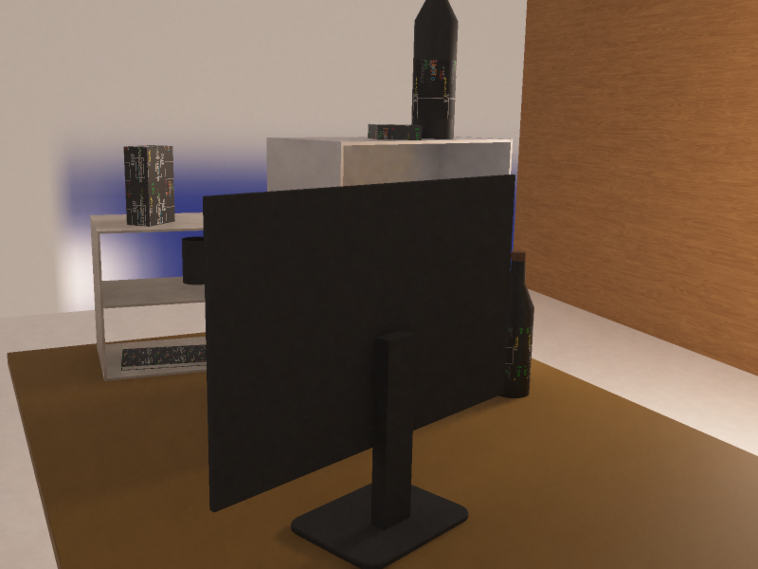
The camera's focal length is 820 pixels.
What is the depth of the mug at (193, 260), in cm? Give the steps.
True span: about 11.0 cm
Opposite edges: (193, 237), (193, 284)
Span in the image = 284 - 237 = 47 px
Distance from the camera = focal length * true span / span in the image = 820 * 11.0 / 47 = 191.9 cm
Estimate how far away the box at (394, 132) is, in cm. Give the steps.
True span: about 10.3 cm
Opposite edges: (368, 132), (421, 132)
Span in the image = 421 - 368 = 53 px
Distance from the camera = focal length * true span / span in the image = 820 * 10.3 / 53 = 159.4 cm
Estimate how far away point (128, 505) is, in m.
1.203
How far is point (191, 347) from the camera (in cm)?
195.5
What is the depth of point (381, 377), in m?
1.091
